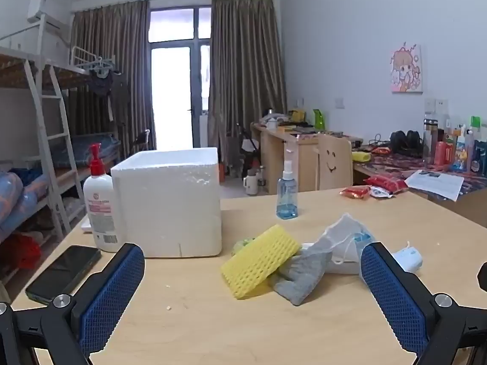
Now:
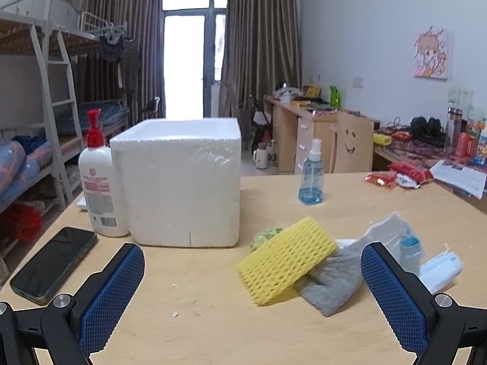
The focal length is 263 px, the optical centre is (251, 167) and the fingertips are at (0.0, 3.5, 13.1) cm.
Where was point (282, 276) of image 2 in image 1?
[255, 273]
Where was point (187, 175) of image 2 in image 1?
[175, 195]
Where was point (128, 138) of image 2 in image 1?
[125, 167]
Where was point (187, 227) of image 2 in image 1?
[177, 239]
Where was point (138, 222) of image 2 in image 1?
[136, 237]
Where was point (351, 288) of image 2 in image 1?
[314, 280]
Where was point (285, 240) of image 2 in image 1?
[258, 244]
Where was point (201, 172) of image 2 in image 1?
[186, 193]
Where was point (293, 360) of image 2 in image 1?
[265, 340]
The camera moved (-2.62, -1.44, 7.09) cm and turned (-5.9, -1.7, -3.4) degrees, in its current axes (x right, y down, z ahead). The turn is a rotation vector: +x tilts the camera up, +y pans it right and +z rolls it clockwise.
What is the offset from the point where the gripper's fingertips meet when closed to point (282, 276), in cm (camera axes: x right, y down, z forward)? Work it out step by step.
Same point in image 1: (255, 273)
Lens distortion: small
With the camera's turn undone = (255, 273) rotated by (5.9, 1.7, 3.4) degrees = (257, 243)
Parallax in y = 243 − 276 = -33 px
Pixels from centre = 243 − 167 = 76 px
Depth = (focal length × move down − pixels from centre × move ahead) / parallax = (263 × (-1.44) − 76 × 7.09) / (-33) = (-378.72 − 538.84) / (-33) = -917.56 / (-33) = 27.8 cm
Right of the camera ≈ 3.5 cm
Down from the camera ≈ 12.3 cm
From the fingertips = (right, down, depth) − fingertips = (3.5, 12.3, 27.8) − (0.0, 3.5, 13.1) = (3.5, 8.8, 14.7) cm
Would the fingertips close on that exact spot? no
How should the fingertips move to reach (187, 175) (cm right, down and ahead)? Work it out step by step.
Same point in image 1: (175, 195)
Lens distortion: too large to triangulate
Depth ≈ 32.4 cm
Right of the camera = (x − centre x) × depth / focal length = (187 − 251) × 32.4 / 263 = -7.9 cm
Down from the camera = (y − centre y) × depth / focal length = (175 − 167) × 32.4 / 263 = 1.0 cm
From the fingertips = (right, down, depth) − fingertips = (-7.9, 1.0, 32.4) − (0.0, 3.5, 13.1) = (-7.9, -2.5, 19.3) cm
Would the fingertips close on that exact spot? no
